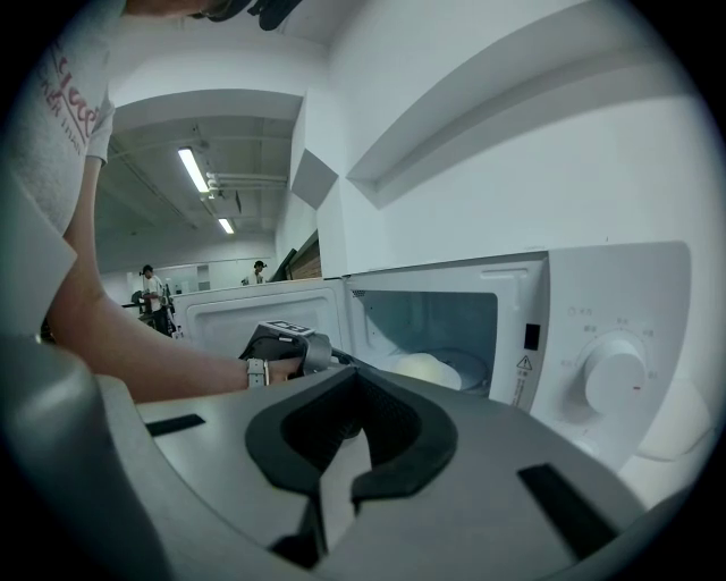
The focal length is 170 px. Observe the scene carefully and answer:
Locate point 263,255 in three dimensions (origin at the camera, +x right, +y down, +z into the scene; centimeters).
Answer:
(-295.7, -87.3, 473.3)

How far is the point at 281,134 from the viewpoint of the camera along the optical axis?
6.239 feet

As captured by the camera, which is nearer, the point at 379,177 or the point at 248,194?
the point at 379,177

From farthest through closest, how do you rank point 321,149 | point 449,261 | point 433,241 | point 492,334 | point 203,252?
point 203,252, point 321,149, point 433,241, point 492,334, point 449,261

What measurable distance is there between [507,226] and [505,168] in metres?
0.157

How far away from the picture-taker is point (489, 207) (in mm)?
381

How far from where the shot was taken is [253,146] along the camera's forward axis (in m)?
1.984

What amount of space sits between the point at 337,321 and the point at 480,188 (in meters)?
0.523

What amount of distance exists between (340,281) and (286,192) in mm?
3075

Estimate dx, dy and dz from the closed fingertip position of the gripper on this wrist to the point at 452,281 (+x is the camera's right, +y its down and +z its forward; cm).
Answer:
(10.2, -5.6, 6.1)

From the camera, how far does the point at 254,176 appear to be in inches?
91.69

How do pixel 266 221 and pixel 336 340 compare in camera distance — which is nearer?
pixel 336 340

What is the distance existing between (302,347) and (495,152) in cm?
62.8

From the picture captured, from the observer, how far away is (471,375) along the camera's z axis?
0.269m

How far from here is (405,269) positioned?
0.224 meters

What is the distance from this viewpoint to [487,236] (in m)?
0.403

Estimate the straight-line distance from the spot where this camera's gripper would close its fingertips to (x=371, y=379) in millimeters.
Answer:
18

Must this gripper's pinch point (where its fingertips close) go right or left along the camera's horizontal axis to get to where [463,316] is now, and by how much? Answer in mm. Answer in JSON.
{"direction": "right", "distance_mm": 279}

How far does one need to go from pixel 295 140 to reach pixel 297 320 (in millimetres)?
1134

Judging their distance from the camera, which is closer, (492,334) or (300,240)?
(492,334)

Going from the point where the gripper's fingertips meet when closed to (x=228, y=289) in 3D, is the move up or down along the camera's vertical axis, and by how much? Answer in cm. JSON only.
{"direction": "up", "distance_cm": 4.3}

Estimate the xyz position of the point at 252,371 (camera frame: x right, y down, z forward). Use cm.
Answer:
(-11.6, 9.2, 15.2)

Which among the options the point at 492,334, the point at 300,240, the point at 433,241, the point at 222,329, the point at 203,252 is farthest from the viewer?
the point at 203,252

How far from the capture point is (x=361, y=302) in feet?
1.258

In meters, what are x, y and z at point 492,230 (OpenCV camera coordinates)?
(0.355, -0.146, 0.387)

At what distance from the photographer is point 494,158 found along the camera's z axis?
0.332m

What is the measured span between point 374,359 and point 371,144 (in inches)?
27.68
